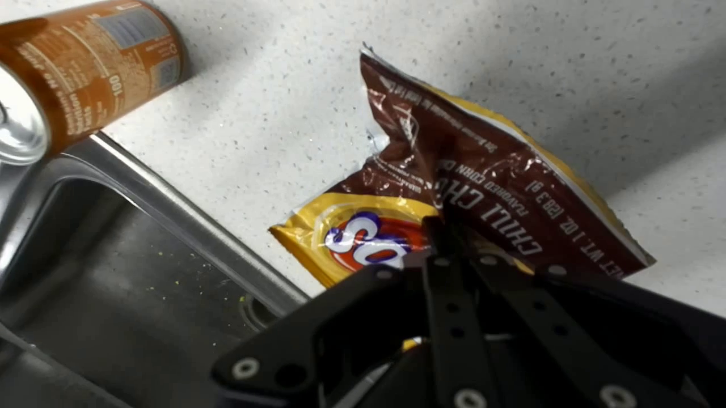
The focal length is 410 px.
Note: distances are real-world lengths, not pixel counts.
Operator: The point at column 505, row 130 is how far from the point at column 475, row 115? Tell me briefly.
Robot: 1.2 centimeters or so.
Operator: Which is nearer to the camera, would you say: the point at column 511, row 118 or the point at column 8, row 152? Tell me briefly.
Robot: The point at column 8, row 152 is nearer the lens.
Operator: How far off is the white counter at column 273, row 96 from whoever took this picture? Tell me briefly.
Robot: It's roughly 26.0 centimeters from the lens.
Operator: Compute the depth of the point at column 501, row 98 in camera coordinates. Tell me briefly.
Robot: The depth is 23.0 centimeters.
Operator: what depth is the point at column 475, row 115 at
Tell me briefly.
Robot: Somewhere near 14.9 centimeters.
